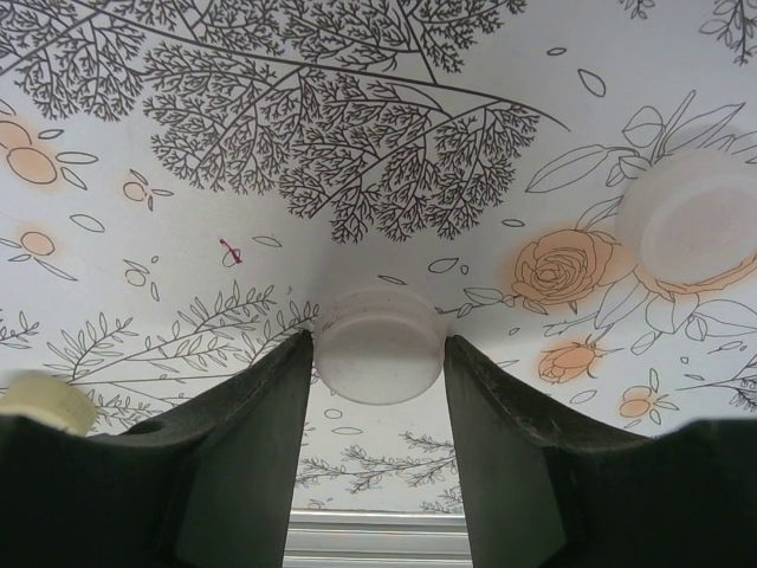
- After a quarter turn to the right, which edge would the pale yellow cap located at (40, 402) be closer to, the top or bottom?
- Top
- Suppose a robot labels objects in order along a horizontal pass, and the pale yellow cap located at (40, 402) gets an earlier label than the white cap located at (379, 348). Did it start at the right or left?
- Left
